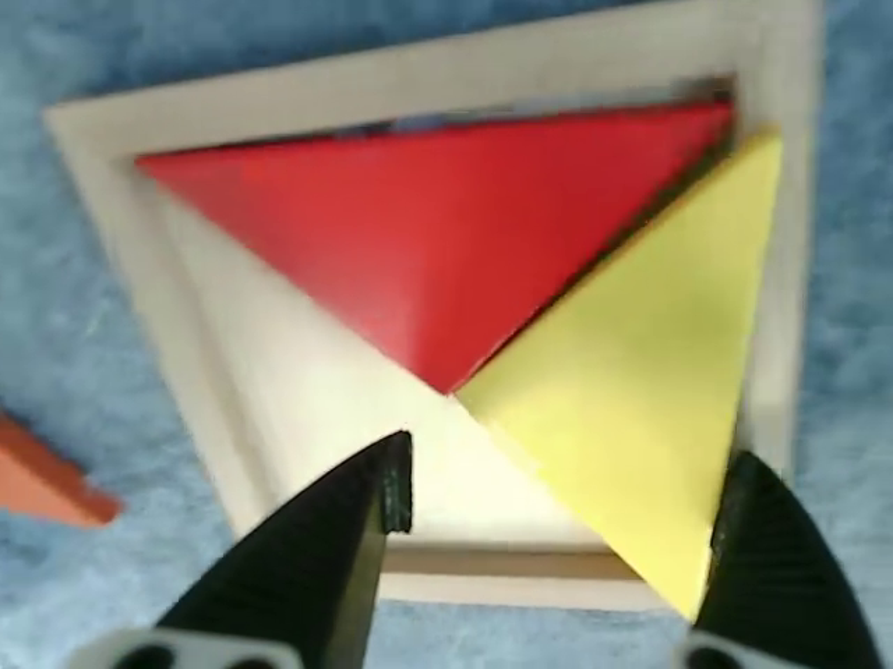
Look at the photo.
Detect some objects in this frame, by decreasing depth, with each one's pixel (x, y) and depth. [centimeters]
- orange block: [34, 481], 15.4 cm
- wooden tray: [271, 392], 13.7 cm
- yellow triangle block: [623, 397], 11.0 cm
- red triangle block: [436, 248], 10.6 cm

